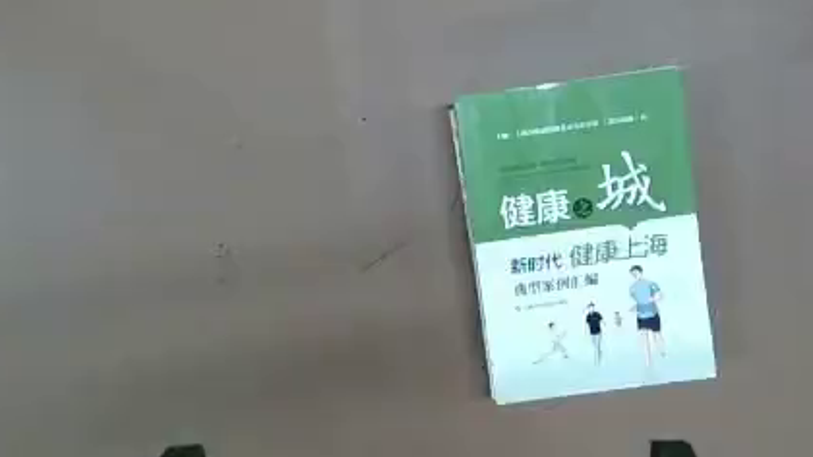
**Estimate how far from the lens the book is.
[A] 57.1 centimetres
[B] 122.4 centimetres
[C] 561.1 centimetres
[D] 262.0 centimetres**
[A]

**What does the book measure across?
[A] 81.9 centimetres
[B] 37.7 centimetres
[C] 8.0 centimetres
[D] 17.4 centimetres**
[D]

